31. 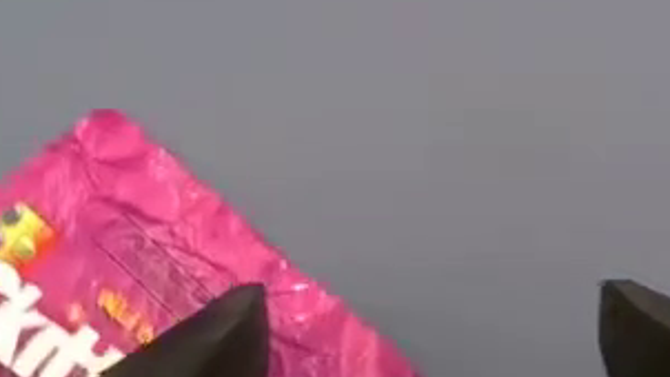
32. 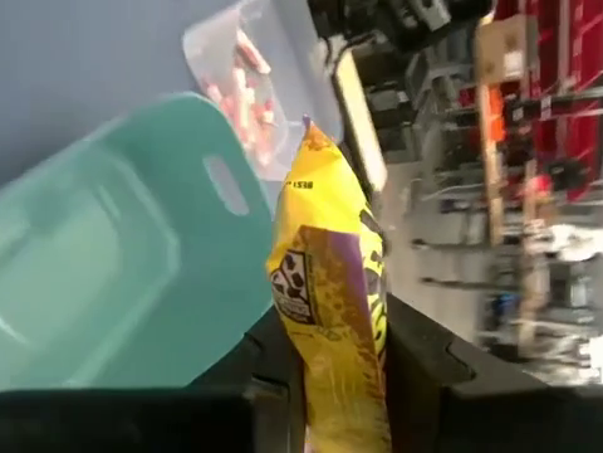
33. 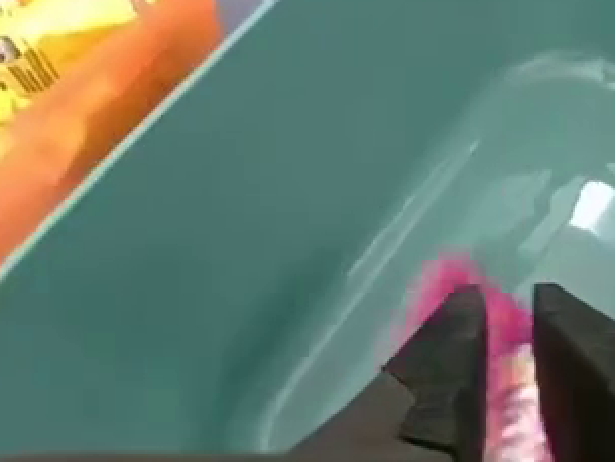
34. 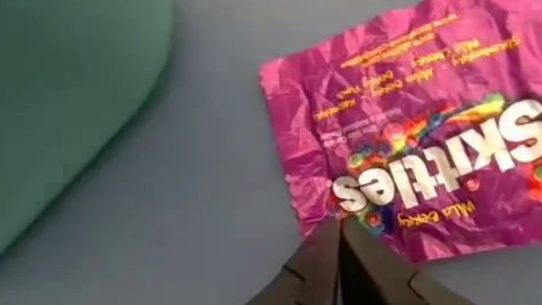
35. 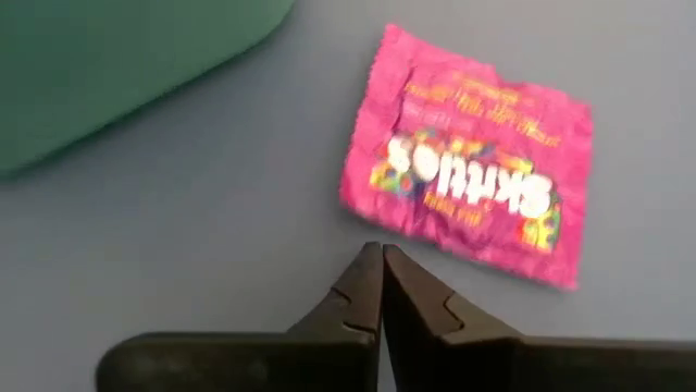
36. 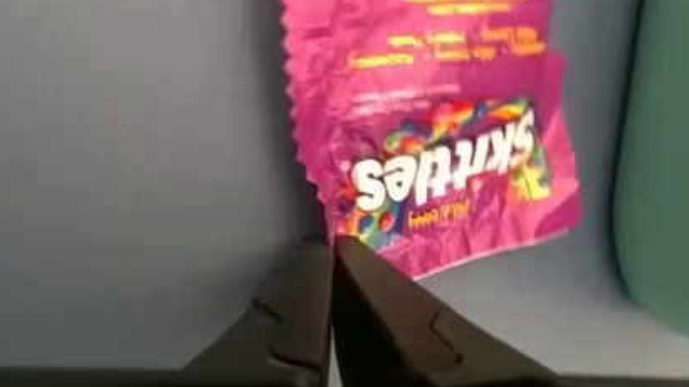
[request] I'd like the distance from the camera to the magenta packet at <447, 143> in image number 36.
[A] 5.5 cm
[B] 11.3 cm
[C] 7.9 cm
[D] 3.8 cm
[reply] B
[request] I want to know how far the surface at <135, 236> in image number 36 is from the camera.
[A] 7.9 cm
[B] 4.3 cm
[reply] A
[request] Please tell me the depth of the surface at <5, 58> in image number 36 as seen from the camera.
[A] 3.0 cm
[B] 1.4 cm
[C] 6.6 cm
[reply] C
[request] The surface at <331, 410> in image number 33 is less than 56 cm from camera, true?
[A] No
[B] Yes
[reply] B
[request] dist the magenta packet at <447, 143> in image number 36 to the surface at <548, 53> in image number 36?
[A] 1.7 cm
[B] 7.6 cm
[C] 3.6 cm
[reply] C
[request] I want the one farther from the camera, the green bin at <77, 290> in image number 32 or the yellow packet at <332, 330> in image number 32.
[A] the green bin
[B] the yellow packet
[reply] A
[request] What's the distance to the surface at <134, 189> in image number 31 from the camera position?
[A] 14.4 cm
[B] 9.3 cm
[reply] A
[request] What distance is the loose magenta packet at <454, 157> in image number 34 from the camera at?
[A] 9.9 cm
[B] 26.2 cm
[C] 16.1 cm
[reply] A
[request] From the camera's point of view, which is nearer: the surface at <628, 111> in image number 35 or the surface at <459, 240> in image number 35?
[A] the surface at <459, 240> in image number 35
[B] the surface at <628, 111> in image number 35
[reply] A
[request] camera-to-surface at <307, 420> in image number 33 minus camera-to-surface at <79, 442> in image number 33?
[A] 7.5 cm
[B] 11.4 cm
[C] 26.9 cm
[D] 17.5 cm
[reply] A
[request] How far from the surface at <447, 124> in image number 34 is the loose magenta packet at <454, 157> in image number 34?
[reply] 0.9 cm
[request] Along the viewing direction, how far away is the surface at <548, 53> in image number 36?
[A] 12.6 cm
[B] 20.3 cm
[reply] A
